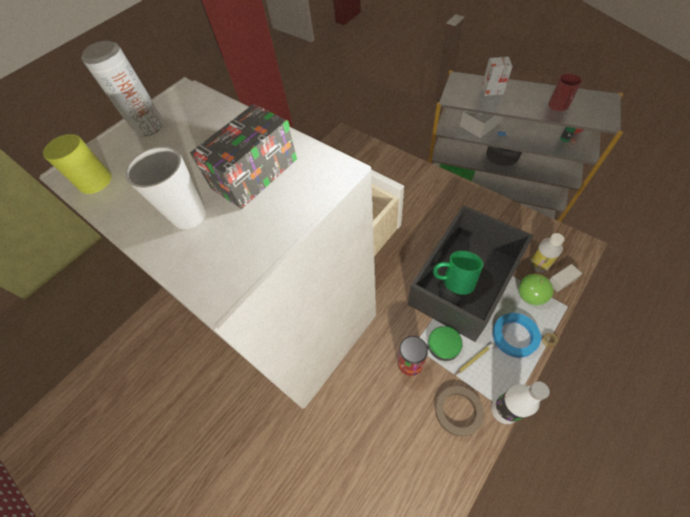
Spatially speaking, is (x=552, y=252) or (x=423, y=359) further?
(x=552, y=252)

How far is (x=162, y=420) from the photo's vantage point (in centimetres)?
92.6

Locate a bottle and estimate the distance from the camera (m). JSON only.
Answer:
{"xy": [547, 252], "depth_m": 0.972}

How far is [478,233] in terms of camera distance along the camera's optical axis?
1.08 metres

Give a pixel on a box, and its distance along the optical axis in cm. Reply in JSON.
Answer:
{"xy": [246, 155], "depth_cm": 47.4}

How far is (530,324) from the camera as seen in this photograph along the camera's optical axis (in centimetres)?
94.7

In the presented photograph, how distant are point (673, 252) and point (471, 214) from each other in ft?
5.18

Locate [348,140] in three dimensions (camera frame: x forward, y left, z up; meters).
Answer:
(1.393, -0.015, 0.449)

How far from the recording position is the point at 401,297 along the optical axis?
3.423 ft

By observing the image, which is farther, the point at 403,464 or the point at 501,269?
the point at 501,269

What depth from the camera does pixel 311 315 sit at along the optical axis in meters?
0.64

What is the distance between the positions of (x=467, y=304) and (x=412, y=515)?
51.6cm

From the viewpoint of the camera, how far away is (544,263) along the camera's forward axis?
3.304 ft

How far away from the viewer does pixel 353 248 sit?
639mm

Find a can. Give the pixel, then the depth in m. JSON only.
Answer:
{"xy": [445, 343], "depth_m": 0.929}

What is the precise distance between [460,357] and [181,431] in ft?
2.36

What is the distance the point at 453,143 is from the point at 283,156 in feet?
5.33

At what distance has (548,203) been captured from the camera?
1896 mm

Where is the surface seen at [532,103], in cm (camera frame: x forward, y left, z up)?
(156.6, -79.8, 65.8)

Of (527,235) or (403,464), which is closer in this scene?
(403,464)
